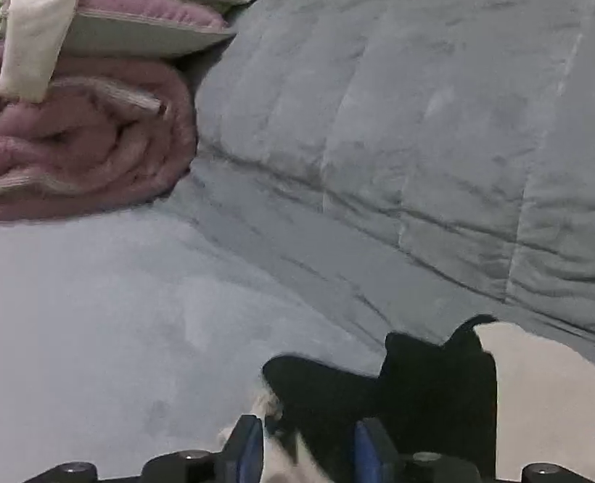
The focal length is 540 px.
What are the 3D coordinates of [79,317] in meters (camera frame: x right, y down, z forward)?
(-0.219, 0.072, 0.506)

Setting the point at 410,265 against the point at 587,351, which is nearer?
the point at 587,351

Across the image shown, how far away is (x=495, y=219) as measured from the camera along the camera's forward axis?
465 mm

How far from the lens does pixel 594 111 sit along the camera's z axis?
396 millimetres

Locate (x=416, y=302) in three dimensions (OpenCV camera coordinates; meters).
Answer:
(0.113, 0.057, 0.500)

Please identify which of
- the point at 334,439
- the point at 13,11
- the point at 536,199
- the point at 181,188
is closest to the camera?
the point at 334,439

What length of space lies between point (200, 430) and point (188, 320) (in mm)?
171

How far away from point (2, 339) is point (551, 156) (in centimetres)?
51.6

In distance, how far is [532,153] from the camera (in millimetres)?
437

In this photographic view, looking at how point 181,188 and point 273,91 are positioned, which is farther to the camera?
point 181,188

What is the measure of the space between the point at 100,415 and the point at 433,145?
39.5 centimetres

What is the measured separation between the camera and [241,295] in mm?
573

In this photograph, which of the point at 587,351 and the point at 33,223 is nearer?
the point at 587,351

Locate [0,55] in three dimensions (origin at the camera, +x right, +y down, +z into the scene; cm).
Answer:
(-49.3, -32.3, 76.7)

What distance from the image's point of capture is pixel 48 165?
830mm

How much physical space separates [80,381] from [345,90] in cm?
46.1

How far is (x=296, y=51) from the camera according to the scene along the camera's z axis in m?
0.774

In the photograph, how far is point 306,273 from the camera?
1.983 feet

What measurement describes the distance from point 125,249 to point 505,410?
616 millimetres

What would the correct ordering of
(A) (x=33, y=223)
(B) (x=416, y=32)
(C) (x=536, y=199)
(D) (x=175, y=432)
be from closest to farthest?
(D) (x=175, y=432) < (C) (x=536, y=199) < (B) (x=416, y=32) < (A) (x=33, y=223)

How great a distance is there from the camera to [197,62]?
0.973 m

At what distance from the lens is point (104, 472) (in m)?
0.304

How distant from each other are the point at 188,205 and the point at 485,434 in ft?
2.524
